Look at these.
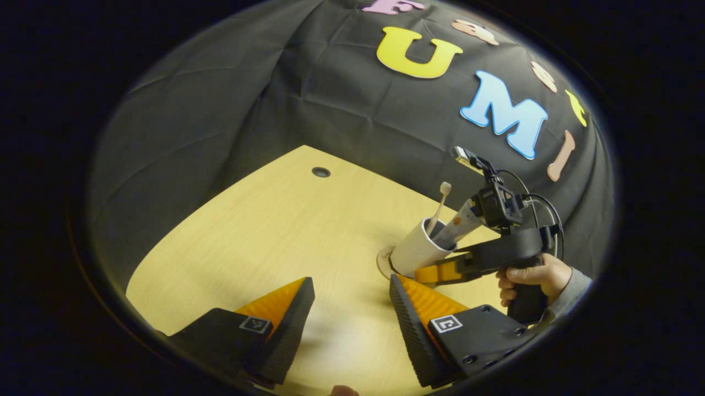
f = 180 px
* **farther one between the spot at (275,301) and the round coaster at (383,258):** round coaster at (383,258)
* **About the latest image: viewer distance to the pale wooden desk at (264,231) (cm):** 31.8
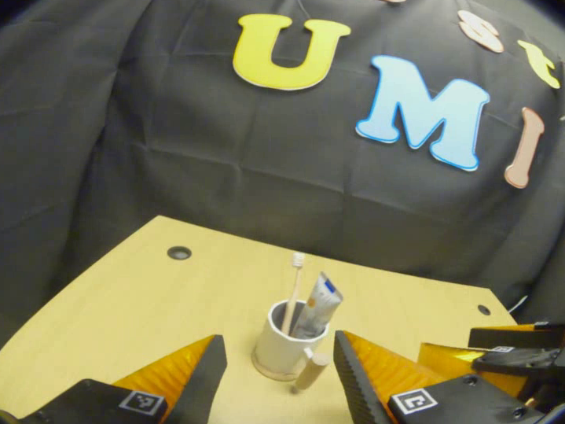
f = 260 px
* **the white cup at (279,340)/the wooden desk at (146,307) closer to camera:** white cup
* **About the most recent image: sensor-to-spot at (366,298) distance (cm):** 56.4
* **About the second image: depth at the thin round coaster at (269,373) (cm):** 30.4
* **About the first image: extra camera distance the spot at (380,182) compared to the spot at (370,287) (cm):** 36.6
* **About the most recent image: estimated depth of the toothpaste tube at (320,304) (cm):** 27.2
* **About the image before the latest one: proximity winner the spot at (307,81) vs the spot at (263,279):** spot at (263,279)
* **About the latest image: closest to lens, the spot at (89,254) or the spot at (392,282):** spot at (392,282)
